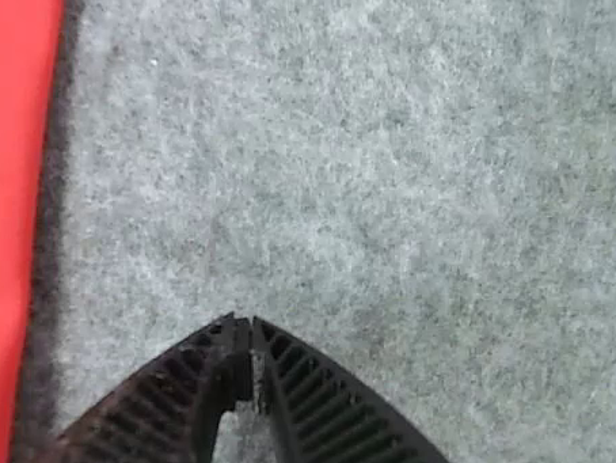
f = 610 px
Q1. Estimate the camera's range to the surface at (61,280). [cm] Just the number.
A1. 13.0

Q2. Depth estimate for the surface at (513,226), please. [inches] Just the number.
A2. 5.7

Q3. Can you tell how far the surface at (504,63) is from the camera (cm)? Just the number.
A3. 14.7

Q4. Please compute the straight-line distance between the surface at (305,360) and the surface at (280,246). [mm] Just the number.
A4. 36

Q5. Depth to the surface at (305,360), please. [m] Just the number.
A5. 0.106

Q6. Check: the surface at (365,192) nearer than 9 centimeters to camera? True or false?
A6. False.

